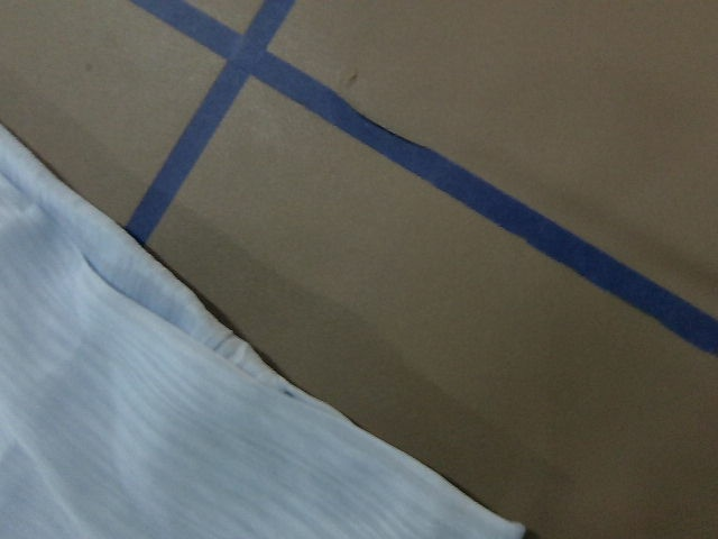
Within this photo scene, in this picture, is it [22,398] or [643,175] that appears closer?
[643,175]

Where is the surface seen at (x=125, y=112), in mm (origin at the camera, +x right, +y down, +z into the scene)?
(-86, -57, 190)

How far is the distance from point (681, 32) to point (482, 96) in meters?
0.063

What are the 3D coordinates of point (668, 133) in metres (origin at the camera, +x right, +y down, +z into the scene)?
(0.094, -0.041, 0.159)

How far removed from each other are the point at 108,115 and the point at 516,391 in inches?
6.79

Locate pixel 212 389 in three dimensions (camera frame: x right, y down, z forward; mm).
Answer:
(-48, 40, 169)

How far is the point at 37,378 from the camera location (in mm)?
180

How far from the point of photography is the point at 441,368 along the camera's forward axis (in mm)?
166

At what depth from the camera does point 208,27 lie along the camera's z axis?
0.614 feet

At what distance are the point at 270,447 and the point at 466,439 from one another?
63 millimetres

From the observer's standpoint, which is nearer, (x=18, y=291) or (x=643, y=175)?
(x=643, y=175)

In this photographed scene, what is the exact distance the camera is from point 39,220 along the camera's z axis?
0.598 ft

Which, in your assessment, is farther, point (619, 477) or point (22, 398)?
point (22, 398)

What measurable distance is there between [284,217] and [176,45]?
0.250 feet

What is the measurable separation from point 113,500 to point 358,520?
86 millimetres

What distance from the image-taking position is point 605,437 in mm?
156

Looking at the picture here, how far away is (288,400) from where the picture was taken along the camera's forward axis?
0.539ft

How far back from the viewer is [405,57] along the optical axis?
17.4 cm

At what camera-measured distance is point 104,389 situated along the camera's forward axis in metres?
0.180

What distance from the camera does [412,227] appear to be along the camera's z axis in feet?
0.558

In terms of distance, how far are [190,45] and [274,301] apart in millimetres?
98
